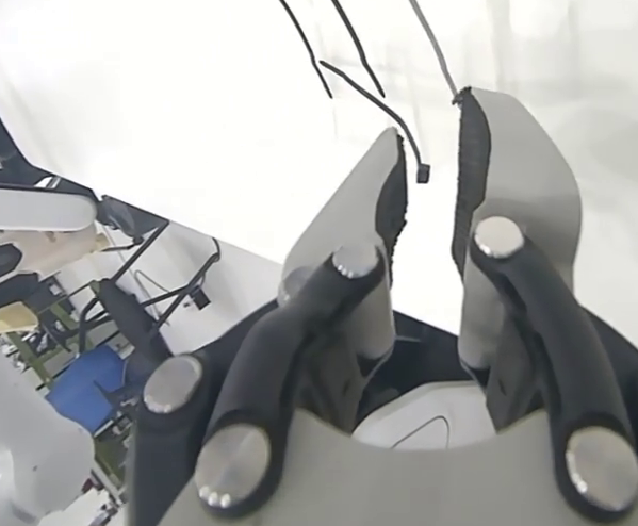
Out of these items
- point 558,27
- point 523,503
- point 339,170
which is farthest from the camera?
point 339,170

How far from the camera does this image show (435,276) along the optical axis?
232 mm

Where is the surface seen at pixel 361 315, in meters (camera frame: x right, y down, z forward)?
(0.009, 0.008, 0.086)

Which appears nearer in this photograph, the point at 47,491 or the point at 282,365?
the point at 282,365

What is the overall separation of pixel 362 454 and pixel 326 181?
0.634ft

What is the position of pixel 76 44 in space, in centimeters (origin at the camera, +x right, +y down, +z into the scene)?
(-18.5, -17.3, 39.6)

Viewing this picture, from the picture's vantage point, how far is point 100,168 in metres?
0.531

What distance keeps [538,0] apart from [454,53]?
3.6 cm

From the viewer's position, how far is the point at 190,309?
375.3cm

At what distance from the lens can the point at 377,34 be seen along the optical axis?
0.553 ft

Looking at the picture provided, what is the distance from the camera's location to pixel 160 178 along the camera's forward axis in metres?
0.426

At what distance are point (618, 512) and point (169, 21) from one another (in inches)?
11.68

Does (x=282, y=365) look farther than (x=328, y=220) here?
No

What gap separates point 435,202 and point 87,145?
0.429 metres

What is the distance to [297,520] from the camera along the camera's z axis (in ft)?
0.218

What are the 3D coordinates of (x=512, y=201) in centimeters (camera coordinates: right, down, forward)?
(3.9, -1.2, 8.9)

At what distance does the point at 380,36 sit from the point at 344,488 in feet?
0.495

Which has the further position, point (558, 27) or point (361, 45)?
point (361, 45)

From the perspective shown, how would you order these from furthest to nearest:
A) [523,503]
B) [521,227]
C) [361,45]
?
[361,45], [521,227], [523,503]

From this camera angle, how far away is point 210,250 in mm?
2887

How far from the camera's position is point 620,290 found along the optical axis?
157 mm

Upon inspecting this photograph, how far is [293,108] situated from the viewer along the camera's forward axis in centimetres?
23.5

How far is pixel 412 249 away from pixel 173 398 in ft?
0.540
